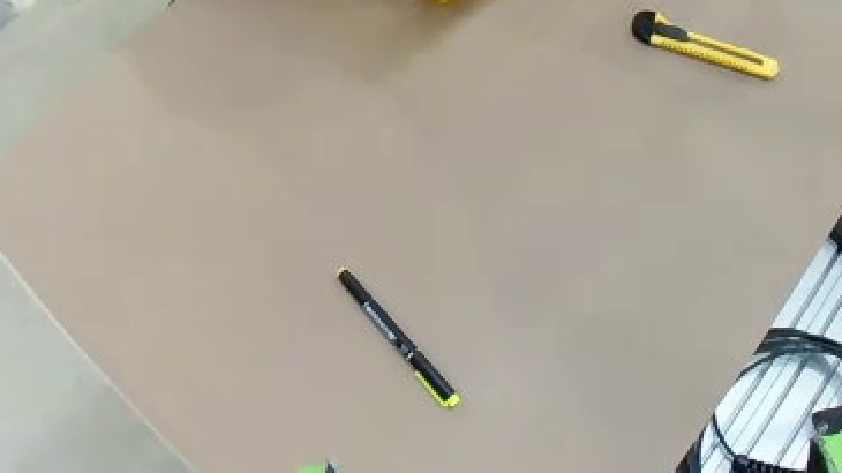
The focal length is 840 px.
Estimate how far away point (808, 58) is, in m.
0.79
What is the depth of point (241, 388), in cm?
57.6
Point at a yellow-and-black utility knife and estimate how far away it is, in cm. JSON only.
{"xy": [649, 28], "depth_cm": 76.2}
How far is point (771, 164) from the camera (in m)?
0.72
